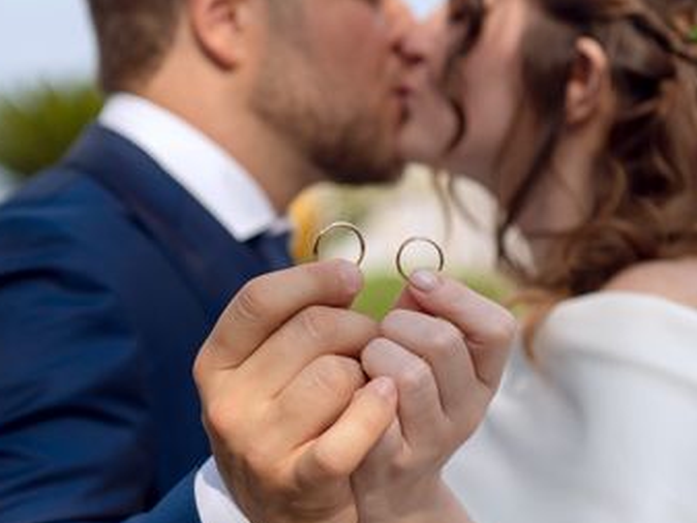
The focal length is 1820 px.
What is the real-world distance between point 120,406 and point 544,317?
70 cm

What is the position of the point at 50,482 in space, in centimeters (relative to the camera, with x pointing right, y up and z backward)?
(-34, -25, -208)

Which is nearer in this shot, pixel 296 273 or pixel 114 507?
pixel 296 273

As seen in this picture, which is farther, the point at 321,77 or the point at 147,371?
the point at 321,77

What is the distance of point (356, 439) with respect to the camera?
4.69 feet

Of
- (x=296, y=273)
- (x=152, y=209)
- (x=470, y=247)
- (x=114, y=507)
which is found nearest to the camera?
(x=296, y=273)

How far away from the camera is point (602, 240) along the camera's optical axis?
269 cm

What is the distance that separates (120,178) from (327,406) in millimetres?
1351

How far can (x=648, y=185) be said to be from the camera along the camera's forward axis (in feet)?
9.13

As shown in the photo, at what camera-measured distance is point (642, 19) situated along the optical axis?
2.77 meters

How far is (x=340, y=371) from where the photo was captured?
1.44 metres

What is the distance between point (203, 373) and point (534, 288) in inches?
54.6

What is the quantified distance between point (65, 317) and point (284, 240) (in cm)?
84

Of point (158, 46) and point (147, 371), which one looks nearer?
point (147, 371)

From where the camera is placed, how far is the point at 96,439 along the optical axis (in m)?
2.20

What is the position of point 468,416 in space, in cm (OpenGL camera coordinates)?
(10, -13, -156)

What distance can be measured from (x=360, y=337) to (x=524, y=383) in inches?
50.6

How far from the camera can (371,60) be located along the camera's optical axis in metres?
3.28

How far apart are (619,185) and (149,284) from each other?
73cm

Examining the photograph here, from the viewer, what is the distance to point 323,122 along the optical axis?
3.22 metres

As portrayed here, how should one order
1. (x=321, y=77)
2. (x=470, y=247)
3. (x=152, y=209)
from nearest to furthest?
(x=152, y=209), (x=321, y=77), (x=470, y=247)

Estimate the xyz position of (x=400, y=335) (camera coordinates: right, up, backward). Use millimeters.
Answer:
(42, -61, -1489)

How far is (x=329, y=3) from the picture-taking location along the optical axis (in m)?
3.23
